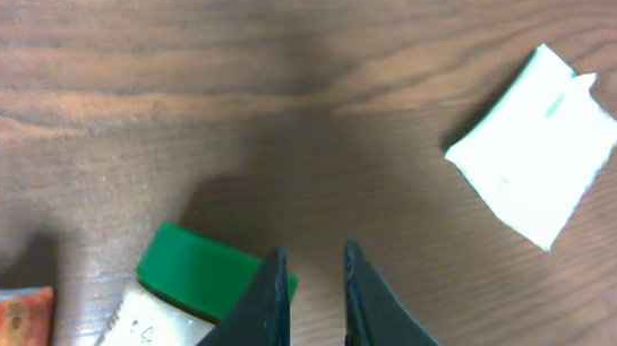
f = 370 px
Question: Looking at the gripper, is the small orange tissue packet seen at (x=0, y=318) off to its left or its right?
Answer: For the small orange tissue packet seen at (x=0, y=318), it's left.

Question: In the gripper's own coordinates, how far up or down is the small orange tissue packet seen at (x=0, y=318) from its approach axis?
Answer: The gripper's vertical error to the small orange tissue packet seen at (x=0, y=318), expressed in its own frame, is 0.042 m down.

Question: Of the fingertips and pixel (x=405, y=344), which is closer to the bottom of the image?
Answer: Pixel (x=405, y=344) is closer to the bottom edge than the fingertips.

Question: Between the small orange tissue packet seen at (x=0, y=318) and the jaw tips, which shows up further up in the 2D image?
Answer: The jaw tips are further up in the 2D image.

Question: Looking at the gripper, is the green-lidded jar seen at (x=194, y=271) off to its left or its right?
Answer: For the green-lidded jar seen at (x=194, y=271), it's left.

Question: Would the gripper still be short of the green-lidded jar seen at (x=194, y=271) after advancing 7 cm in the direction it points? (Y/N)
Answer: N

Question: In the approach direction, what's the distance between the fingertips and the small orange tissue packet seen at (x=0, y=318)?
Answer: Something like 0.020 m.

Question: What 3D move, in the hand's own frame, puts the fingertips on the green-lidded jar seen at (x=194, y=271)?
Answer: In the gripper's own frame, the offset from the fingertips to the green-lidded jar seen at (x=194, y=271) is 0.043 m left, 0.032 m down and 0.034 m forward.

